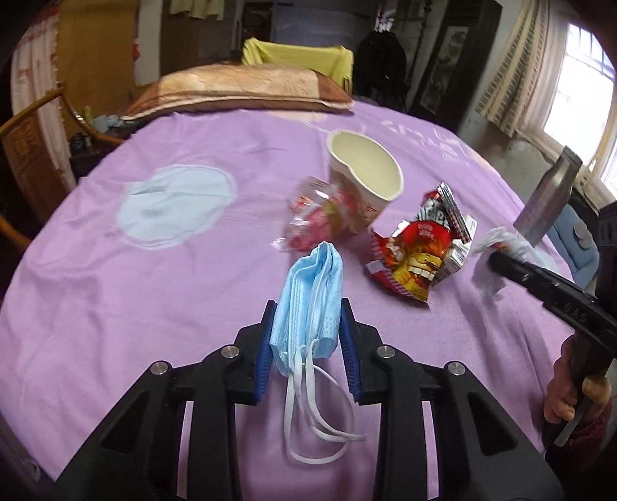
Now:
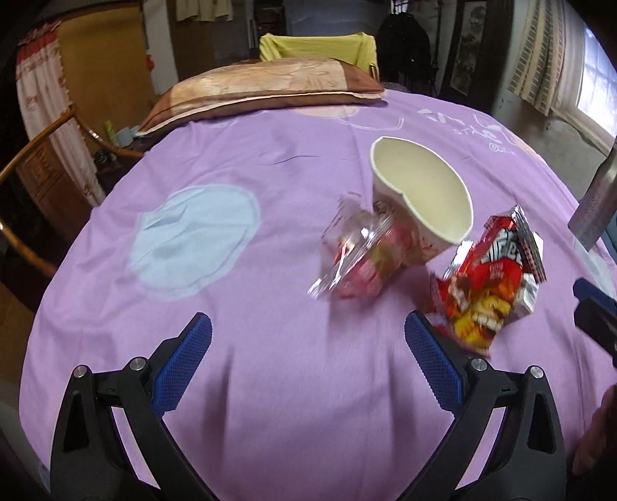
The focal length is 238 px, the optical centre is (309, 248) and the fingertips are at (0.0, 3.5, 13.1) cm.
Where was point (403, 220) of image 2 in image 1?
[350, 189]
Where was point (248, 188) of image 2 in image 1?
[226, 170]
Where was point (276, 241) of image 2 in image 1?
[249, 208]
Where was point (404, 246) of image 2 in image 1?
[350, 208]
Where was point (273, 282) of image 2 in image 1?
[244, 237]
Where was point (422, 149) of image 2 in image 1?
[371, 142]
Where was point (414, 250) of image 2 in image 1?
[359, 215]
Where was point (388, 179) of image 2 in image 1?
[338, 156]
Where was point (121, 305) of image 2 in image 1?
[107, 254]
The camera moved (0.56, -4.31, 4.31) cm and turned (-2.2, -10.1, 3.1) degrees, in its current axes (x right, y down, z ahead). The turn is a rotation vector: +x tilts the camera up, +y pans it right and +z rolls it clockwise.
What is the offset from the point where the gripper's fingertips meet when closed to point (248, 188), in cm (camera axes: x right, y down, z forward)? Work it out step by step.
Same point in image 1: (226, 170)
Lens distortion: too large to triangulate
Depth ≈ 26.1 cm
Right of the camera ≈ -7.0 cm
Down from the camera ≈ -6.8 cm
Offset = (right, down, depth) - fingertips = (-7.0, -6.8, 26.1) - (0.0, 3.5, 13.1) = (-7.0, -10.3, 13.0) cm
Is that point where the fingertips would close? no
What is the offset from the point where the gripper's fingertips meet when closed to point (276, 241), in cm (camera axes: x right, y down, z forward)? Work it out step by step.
Same point in image 1: (249, 208)
Lens distortion: small
With the camera's turn undone = (249, 208) rotated by (2.2, 10.1, -3.1) degrees = (290, 202)
Parallax in y = 202 - 241 = -39 px
Pixels from centre = 202 - 248 = -46 px
Depth = (focal length * move down - pixels from centre * move ahead) / parallax = (238 * (-4.31) - (-46) * 4.31) / (-39) = (-1025.78 - (-198.26)) / (-39) = -827.52 / (-39) = 21.2 cm
Right of the camera = (x - centre x) * depth / focal length = (276 - 309) * 21.2 / 238 = -2.9 cm
Down from the camera = (y - centre y) * depth / focal length = (241 - 248) * 21.2 / 238 = -0.6 cm
Offset = (right, down, depth) - fingertips = (-2.9, -0.6, 21.2) - (0.0, 3.5, 13.1) = (-2.9, -4.1, 8.1) cm
Is that point where the fingertips would close? no
